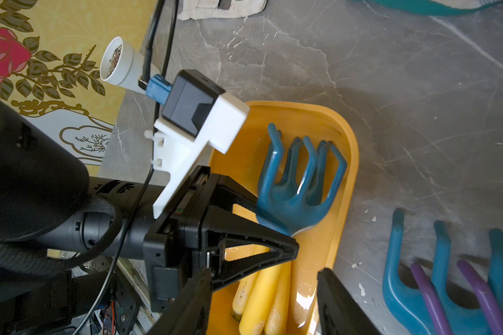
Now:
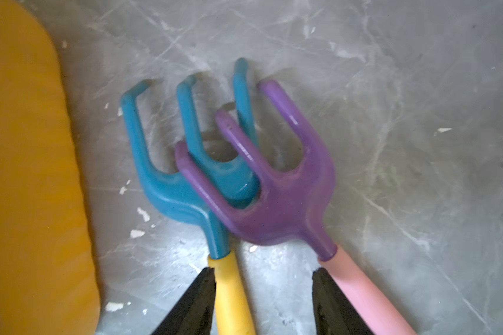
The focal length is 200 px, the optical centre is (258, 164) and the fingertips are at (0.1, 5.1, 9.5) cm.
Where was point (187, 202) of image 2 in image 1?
[416, 315]
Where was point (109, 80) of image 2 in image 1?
[375, 197]
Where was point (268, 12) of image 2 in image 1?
out of view
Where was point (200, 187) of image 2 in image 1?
[436, 316]
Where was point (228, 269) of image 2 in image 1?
out of view
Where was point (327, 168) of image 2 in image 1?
out of view
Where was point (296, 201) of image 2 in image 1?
out of view
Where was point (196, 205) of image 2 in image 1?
[424, 324]
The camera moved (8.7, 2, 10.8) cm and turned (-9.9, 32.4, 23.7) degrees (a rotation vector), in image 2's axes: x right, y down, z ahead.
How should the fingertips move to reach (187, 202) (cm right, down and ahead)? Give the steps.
In image 1: (416, 315)
Lens distortion: small
With the camera's turn undone = (416, 315) rotated by (9.9, -32.4, -23.7) degrees = (301, 206)
Shift in x = 301 - 187 = 114 px
Pixels from centre = 301 - 258 = 43 px
Depth = (focal length * move right - pixels from centre * move ahead) / shift = (200 * 8.7 - 43 * 10.8) / 114 = (1740 - 464.4) / 114 = 1275.6 / 114 = 11.2 cm
Right of the camera = (x - centre x) * depth / focal length = (187 - 258) * 11.2 / 200 = -4.0 cm
Down from the camera = (y - centre y) * depth / focal length = (202 - 164) * 11.2 / 200 = 2.1 cm
Offset = (right, down, depth) - fingertips = (-4.0, 2.1, 11.2) - (0.1, 5.1, 9.5) = (-4.1, -3.0, 1.7) cm
Between the fingers? no
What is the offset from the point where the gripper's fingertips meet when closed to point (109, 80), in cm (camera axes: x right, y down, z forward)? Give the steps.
In image 1: (375, 197)
Lens distortion: small
With the camera's turn undone = (375, 197) rotated by (9.9, -32.4, -23.7) degrees = (249, 139)
Shift in x = 249 - 109 = 140 px
Pixels from centre = 249 - 258 = -9 px
Depth = (focal length * move right - pixels from centre * move ahead) / shift = (200 * 8.7 - (-9) * 10.8) / 140 = (1740 - (-97.2)) / 140 = 1837.2 / 140 = 13.1 cm
Right of the camera ≈ -9.9 cm
Down from the camera ≈ -5.2 cm
Offset = (right, down, depth) - fingertips = (-9.9, -5.2, 13.1) - (0.1, 5.1, 9.5) = (-10.0, -10.3, 3.6) cm
Between the fingers? no
